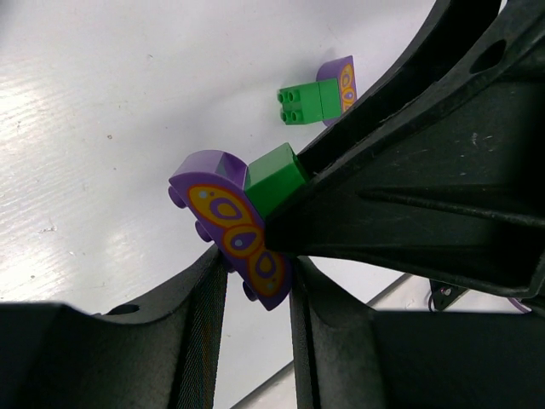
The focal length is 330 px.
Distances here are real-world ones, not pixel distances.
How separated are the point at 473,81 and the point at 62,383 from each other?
0.299 feet

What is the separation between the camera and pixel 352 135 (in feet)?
0.436

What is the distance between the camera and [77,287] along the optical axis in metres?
0.245

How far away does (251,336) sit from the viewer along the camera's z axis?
0.145ft

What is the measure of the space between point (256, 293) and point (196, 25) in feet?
0.754

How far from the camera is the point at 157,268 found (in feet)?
0.887

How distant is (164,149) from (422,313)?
0.807 feet

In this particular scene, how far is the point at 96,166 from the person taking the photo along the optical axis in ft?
0.771

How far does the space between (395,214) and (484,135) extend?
0.031 metres

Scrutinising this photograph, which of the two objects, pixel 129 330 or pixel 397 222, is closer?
pixel 129 330

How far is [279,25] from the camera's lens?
0.277 m

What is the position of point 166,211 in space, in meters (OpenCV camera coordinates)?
(-0.083, 0.004, 0.264)

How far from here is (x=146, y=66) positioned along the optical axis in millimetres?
237

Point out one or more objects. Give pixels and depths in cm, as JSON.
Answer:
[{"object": "green square plastic brick", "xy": [274, 177], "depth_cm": 11.0}, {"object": "white table", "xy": [102, 128], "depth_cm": 23.2}]

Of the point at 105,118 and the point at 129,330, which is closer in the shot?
the point at 129,330

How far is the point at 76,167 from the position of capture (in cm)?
22.9

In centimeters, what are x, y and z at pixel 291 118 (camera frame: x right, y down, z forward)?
(1.7, -7.4, 28.0)

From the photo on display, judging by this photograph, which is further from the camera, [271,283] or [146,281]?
[146,281]
